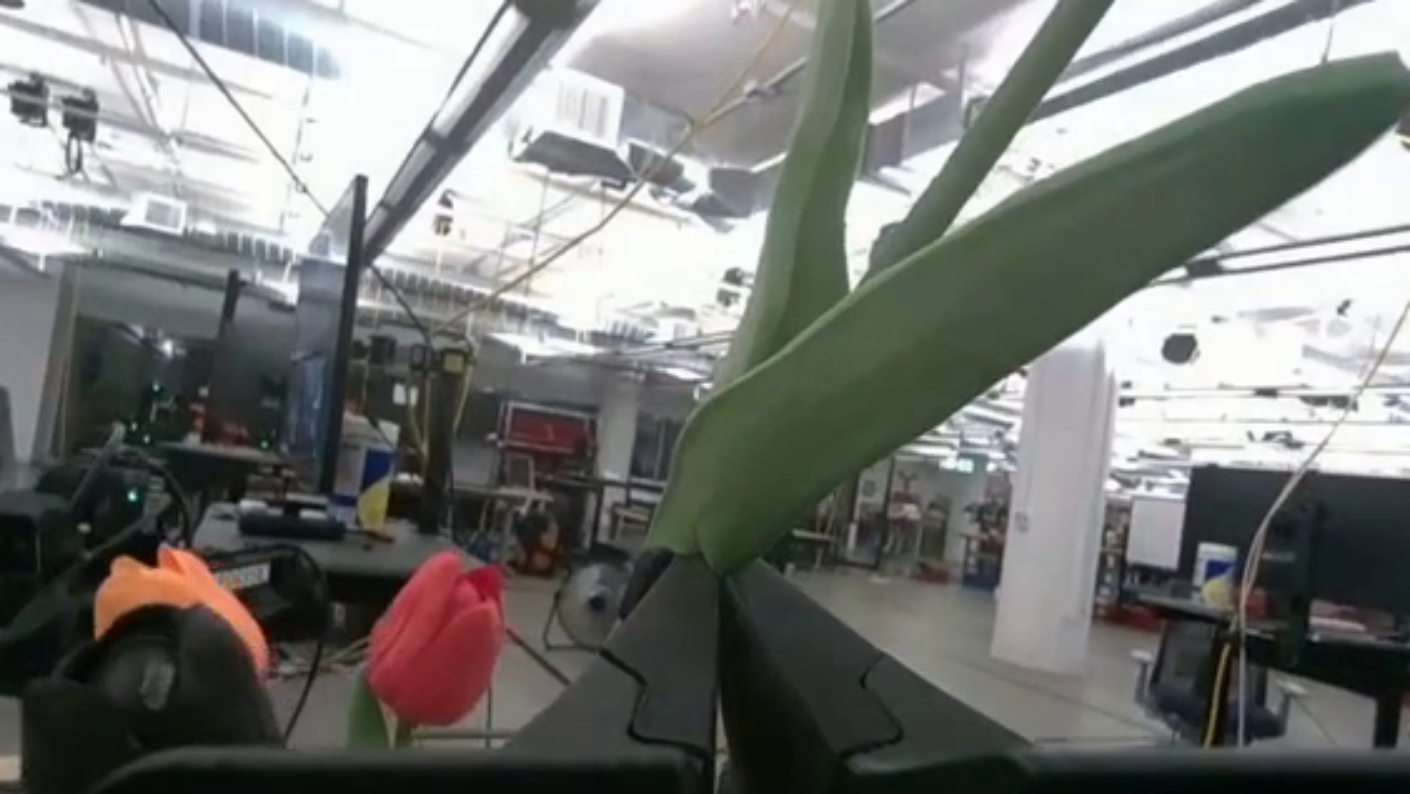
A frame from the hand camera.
Could the gripper sweep through the whole right half of the photo and hit the long leaf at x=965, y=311?
A: yes B: no
A: yes
Dragging the long leaf to the left in the image: toward the centre or away from the centre?
A: toward the centre B: away from the centre
A: toward the centre
